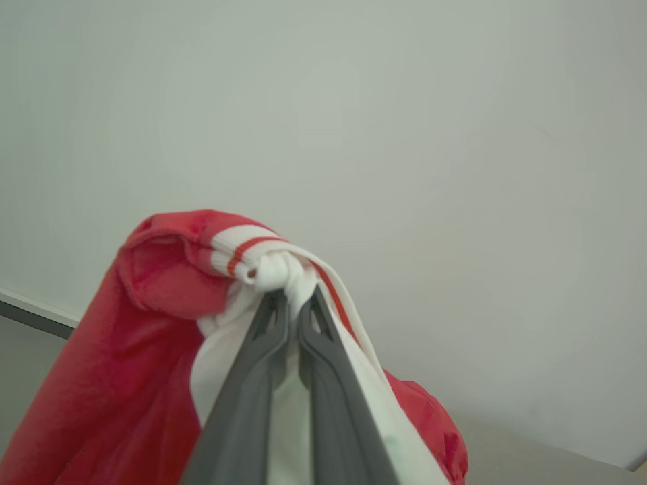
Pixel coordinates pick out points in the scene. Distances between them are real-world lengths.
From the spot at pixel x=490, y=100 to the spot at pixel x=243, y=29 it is forty-four centimetres.
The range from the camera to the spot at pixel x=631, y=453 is ninety-four centimetres.
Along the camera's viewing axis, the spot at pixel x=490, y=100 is sixty-one centimetres out.
